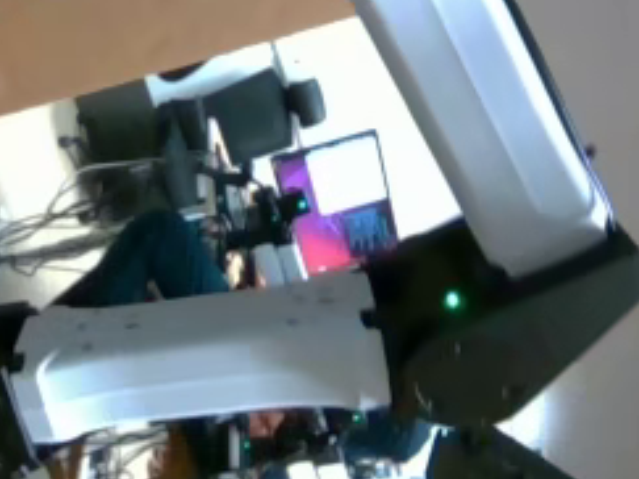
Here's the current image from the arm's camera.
1. I want to know how far pixel (153, 180) is from the camera.
Roughly 2946 mm from the viewpoint.
2. Measure pixel (595, 51) to pixel (543, 340), straight line.
About 3423 mm.
3. Is distance camera to pixel (543, 340) smaller than 200 mm?
No.
4. Range to pixel (595, 51)?
That's 3615 mm.
5. How far is pixel (361, 288) from me, looking through this camera?
Looks like 459 mm.
6. Give an estimate of the distance between pixel (153, 180) and pixel (487, 411).
Roughly 2599 mm.
7. Not the pixel distance, the real one: how far is pixel (361, 288) from pixel (608, 156)?
The distance is about 3563 mm.
